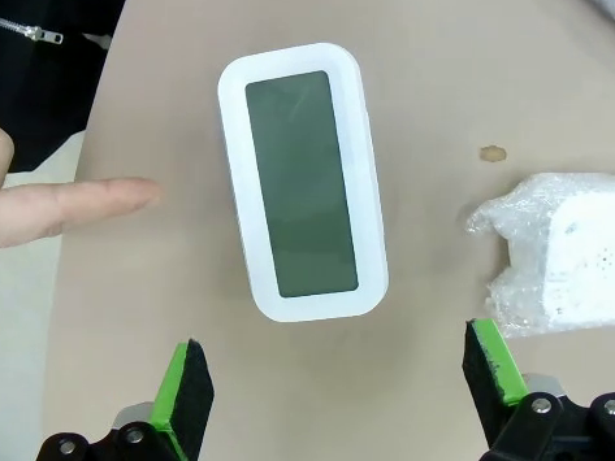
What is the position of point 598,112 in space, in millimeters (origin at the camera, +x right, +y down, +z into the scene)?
(177, -70, 241)

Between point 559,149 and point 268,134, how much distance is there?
0.171 m

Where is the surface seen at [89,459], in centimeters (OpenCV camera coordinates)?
(-5.1, 5.4, 9.3)

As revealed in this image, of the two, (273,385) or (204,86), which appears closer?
(204,86)

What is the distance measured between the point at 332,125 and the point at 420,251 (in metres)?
0.100

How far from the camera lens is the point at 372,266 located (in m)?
0.230

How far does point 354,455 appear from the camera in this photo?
311mm

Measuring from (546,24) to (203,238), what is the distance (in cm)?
24.5

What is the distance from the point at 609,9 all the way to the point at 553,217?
137 mm

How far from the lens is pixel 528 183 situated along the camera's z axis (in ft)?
0.729

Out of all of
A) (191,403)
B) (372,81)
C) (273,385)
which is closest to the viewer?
(191,403)

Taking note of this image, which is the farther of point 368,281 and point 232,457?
point 232,457

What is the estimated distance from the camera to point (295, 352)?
0.970 feet

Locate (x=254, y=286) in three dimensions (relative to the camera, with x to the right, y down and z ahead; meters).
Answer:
(-0.027, 0.029, 0.238)

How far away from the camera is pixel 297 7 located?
0.810 feet

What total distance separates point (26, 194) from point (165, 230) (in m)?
0.141

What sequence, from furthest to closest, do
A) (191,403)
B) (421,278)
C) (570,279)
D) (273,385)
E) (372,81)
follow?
(273,385) → (421,278) → (372,81) → (570,279) → (191,403)

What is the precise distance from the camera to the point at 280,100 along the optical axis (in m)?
0.216

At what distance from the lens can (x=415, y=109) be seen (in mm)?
254

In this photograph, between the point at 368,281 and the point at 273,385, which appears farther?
the point at 273,385

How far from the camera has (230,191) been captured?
276mm

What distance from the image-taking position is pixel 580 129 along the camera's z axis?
245 mm

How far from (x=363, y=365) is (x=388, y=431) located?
0.058 metres
